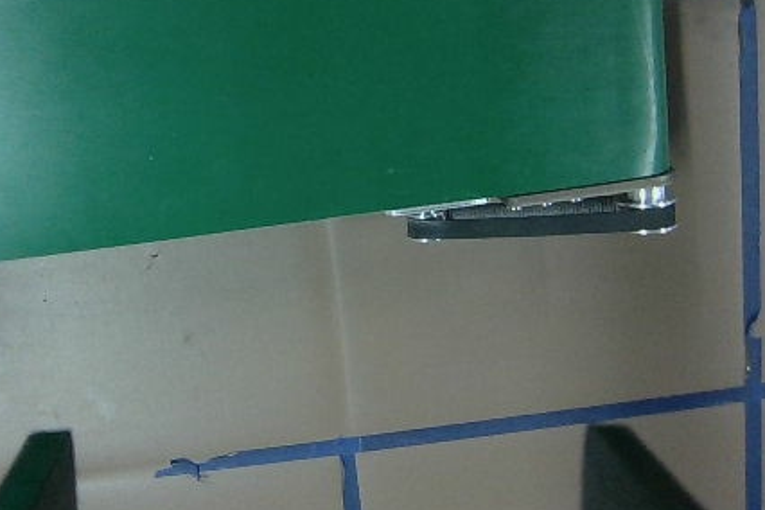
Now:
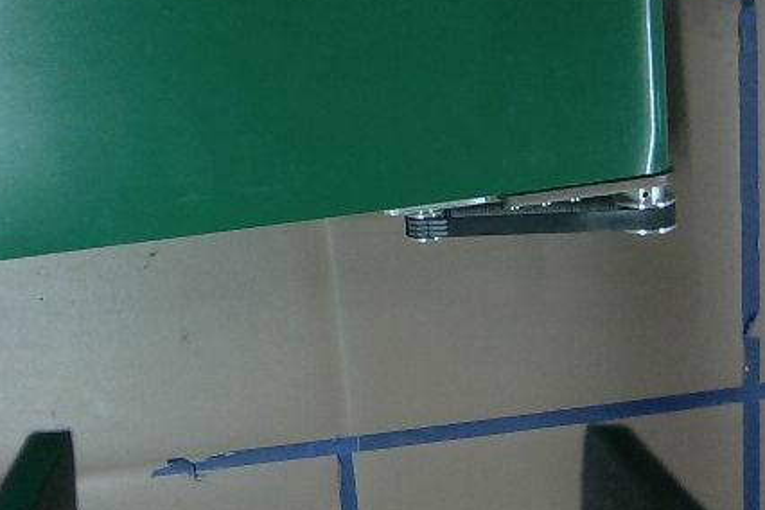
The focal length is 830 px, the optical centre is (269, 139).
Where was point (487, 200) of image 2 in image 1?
[488, 200]
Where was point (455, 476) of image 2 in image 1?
[457, 477]
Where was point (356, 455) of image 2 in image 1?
[359, 455]
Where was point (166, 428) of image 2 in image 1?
[169, 429]
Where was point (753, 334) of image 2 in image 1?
[754, 334]
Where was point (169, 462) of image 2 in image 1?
[172, 463]
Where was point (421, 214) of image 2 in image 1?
[422, 215]
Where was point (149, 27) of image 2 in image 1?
[152, 30]
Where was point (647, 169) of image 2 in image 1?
[647, 170]
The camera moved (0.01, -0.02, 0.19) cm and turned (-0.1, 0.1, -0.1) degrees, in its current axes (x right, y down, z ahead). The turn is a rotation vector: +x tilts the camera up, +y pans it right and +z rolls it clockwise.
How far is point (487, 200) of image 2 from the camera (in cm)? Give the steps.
Match in image 1: (488, 200)
Lens distortion: small
Without the rotation = (488, 200) rotated by (0.1, -0.1, 0.1) degrees = (486, 199)
Disparity in x = 486 - 487 = -1 px, too small to triangulate
Depth ~ 38.7 cm
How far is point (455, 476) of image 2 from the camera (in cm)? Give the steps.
Match in image 1: (457, 477)
Lens distortion: small
Without the rotation = (457, 477) rotated by (0.1, -0.1, 0.1) degrees = (455, 476)
Disparity in x = 455 - 455 = 0 px, too small to triangulate
Depth ~ 49.0 cm
